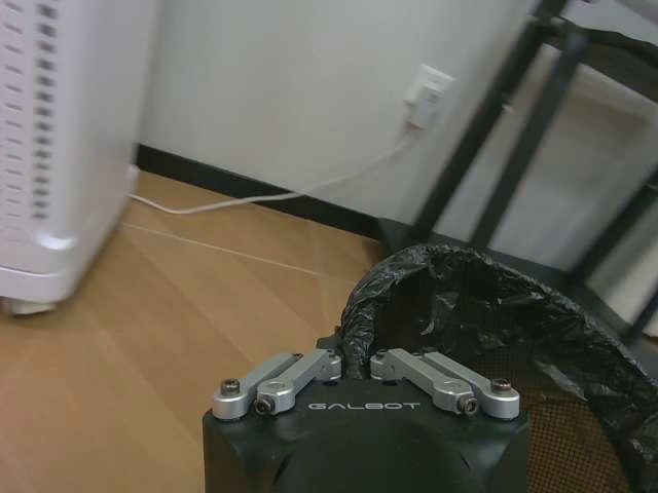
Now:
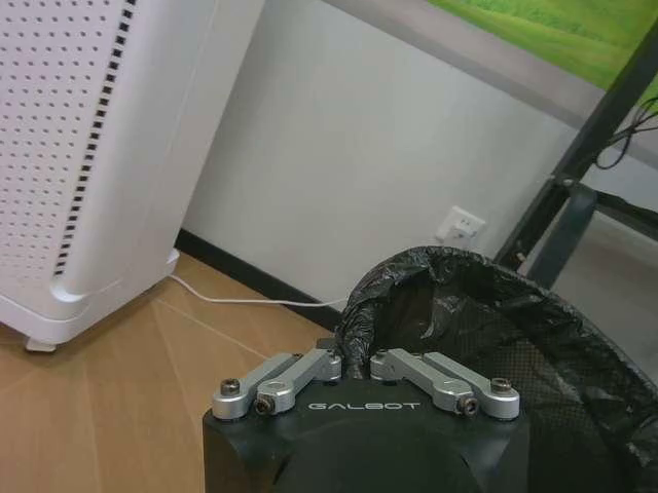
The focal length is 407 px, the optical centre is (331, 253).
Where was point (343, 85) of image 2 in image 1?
out of view
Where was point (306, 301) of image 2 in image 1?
[279, 193]
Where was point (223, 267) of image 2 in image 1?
[177, 173]
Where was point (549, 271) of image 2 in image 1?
[544, 120]
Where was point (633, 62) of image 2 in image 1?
out of view
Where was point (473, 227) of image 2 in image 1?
[441, 85]
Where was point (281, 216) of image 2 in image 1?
[234, 102]
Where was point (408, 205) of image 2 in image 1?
[376, 70]
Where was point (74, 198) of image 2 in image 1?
[36, 113]
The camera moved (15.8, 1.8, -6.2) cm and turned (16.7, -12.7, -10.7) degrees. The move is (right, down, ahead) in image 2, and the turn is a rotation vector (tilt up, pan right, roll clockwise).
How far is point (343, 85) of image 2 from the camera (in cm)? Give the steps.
Match in image 1: out of view, so can't triangulate
Depth by eye ≈ 90.1 cm
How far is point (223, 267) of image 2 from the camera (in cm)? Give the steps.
Match in image 1: (177, 173)
Lens distortion: small
With the camera's turn undone = (177, 173) rotated by (-16.7, 12.7, 10.7) degrees = (281, 276)
Shift in x = 281 − 223 = 58 px
Pixels from centre = 281 − 331 = -50 px
Depth = (focal length × move right − pixels from centre × move ahead) / shift = (407 × 15.8 − (-50) × (-6.2)) / 58 = (6430.6 − 310) / 58 = 6120.6 / 58 = 105.5 cm
